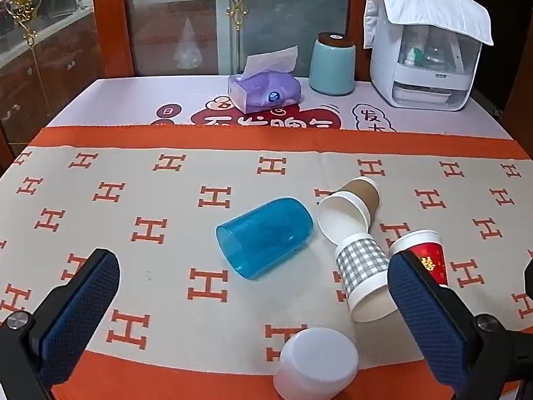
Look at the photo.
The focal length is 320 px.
Compared to the white cup at [319, 360], does the red paper cup at [426, 242] lie to the left or the right in this wrist-camera image?
A: right B: left

A

What is the camera-frame offset (left/right, up/down, forward/back) of the red paper cup at [426, 242] relative to the blue plastic cup at [261, 237]?
A: left by 186 millimeters, down by 8 millimeters, back by 28 millimeters B: right by 186 millimeters, down by 8 millimeters, back by 28 millimeters

B

Does the blue plastic cup at [261, 237] measure narrower than 100 millimeters?
A: No B: Yes

B

Does the red paper cup at [426, 242] need to move down or up in the image so that it reaches the white cup at [319, 360]?
A: down B: up

A

which direction in depth does the white cup at [319, 360] travel to get to the blue plastic cup at [261, 237]: farther from the camera or closer to it?
A: farther B: closer

A

